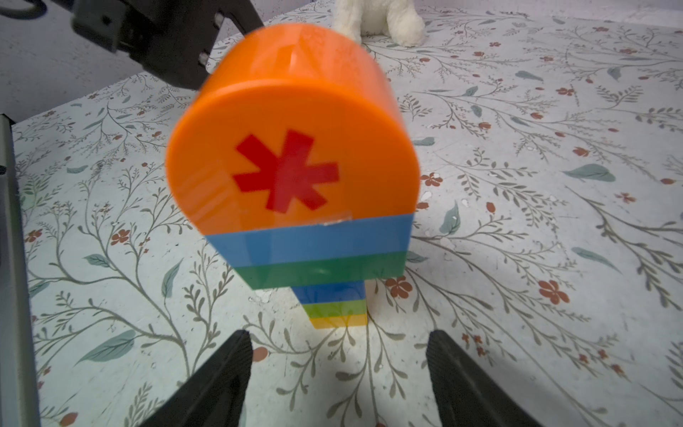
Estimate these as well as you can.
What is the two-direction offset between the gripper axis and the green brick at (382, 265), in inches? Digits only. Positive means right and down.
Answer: [+0.6, -1.3]
